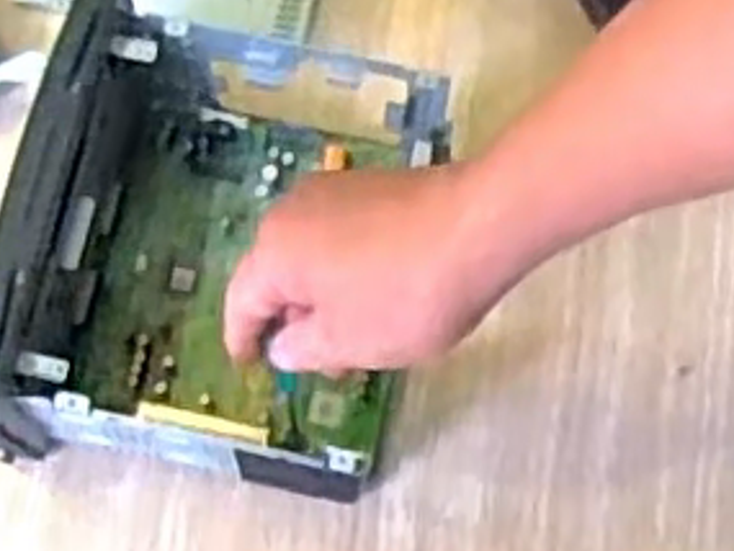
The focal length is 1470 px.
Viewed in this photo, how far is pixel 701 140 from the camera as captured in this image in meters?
0.422

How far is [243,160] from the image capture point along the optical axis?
0.719 m

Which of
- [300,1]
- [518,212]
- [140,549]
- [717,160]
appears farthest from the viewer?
[300,1]

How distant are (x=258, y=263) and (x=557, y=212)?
11.9 cm

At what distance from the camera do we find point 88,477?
0.695 meters

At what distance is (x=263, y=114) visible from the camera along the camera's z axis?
72.5cm

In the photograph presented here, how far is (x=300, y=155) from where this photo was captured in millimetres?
722

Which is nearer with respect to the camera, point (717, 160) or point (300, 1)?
point (717, 160)

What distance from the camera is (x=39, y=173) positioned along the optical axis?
61.5cm

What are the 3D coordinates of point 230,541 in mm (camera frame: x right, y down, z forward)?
(-64, 125, 688)

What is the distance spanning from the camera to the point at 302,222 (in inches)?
20.35

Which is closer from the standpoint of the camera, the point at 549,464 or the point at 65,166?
the point at 65,166

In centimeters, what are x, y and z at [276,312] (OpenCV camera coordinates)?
(-3.4, 1.4, 54.9)

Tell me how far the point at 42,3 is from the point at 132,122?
0.370ft

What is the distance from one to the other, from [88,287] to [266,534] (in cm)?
14.7

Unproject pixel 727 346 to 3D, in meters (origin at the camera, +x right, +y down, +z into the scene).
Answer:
(0.179, 0.035, 0.721)

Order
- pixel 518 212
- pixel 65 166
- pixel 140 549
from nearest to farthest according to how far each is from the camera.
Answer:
pixel 518 212, pixel 65 166, pixel 140 549

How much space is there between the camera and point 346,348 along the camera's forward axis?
1.725 feet

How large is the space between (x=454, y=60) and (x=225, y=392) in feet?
0.687

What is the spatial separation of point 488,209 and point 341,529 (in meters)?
0.266

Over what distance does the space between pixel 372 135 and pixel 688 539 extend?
0.249 m

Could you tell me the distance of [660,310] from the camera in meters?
0.725
